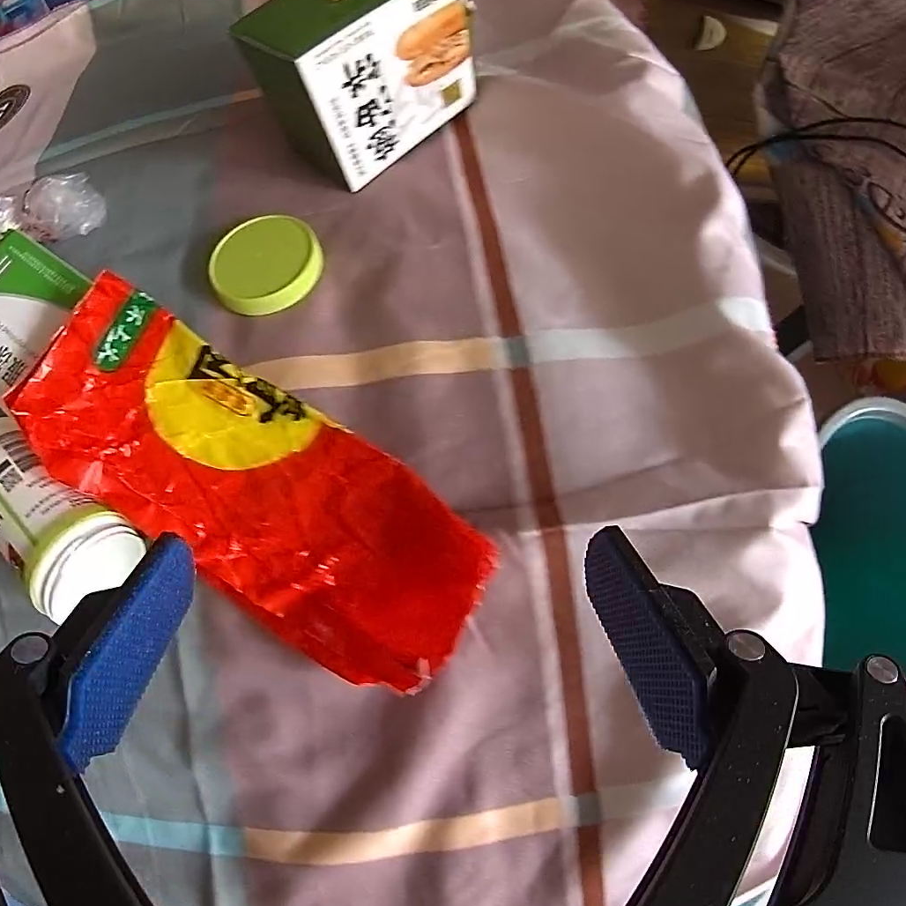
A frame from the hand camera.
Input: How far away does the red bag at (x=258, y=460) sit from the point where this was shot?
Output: 20.4 cm
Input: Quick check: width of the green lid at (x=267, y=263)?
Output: 5.7 cm
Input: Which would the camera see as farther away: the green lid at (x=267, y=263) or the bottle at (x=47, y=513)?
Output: The green lid
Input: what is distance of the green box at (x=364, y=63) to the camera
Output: 21.2 cm
